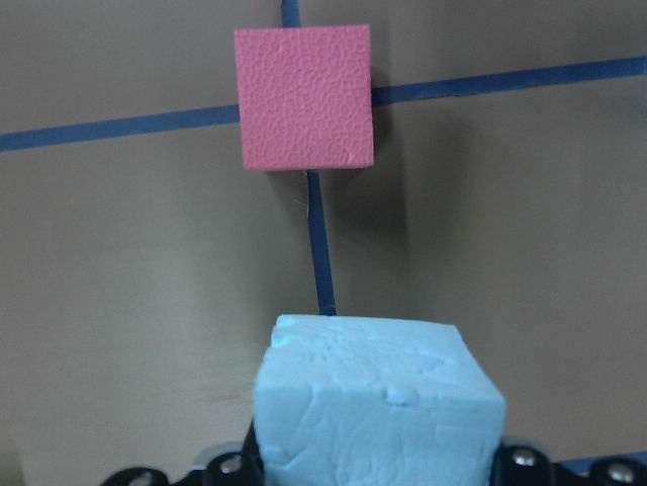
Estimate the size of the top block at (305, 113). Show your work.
Actual span ≈ 6.0 cm
Endpoints: (302, 27), (307, 168)
Span in pixels = sqrt((307 - 302)^2 + (168 - 27)^2) = 141 px
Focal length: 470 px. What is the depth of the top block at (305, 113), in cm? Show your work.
Distance = focal length * actual span / span in pixels = 470 * 6.0 / 141 = 20.0 cm
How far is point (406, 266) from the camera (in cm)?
27.8
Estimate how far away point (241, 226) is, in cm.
27.5
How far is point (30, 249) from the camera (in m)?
0.277
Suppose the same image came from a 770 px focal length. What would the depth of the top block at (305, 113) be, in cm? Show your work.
Distance = focal length * actual span / span in pixels = 770 * 6.0 / 141 = 32.8 cm
